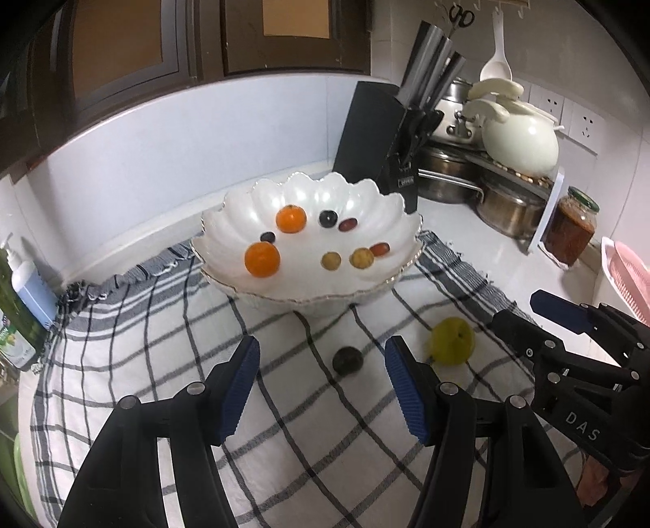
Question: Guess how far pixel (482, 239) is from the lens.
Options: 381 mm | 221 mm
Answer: 381 mm

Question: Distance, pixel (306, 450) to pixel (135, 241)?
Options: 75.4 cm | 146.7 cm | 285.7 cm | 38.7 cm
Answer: 38.7 cm

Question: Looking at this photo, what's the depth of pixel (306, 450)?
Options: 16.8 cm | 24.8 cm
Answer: 16.8 cm

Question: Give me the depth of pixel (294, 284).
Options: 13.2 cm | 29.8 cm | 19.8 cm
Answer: 29.8 cm

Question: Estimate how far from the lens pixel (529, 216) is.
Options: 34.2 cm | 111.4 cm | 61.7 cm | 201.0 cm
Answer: 34.2 cm

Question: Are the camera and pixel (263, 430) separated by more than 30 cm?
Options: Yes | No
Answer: No

